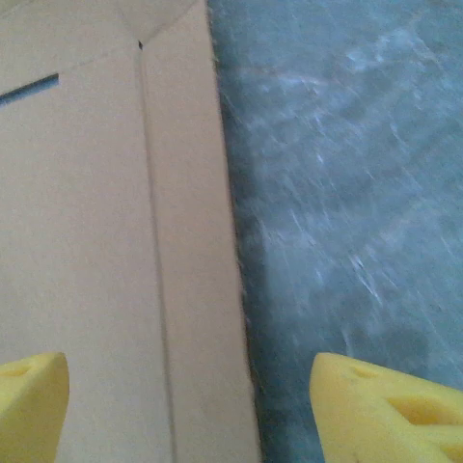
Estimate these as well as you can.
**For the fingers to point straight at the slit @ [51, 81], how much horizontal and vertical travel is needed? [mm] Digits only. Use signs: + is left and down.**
(+77, -55)

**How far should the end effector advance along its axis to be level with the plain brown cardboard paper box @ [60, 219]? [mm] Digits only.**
106

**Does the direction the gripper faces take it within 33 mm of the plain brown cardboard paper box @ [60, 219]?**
No.

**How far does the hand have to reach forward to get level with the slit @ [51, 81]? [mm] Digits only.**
155

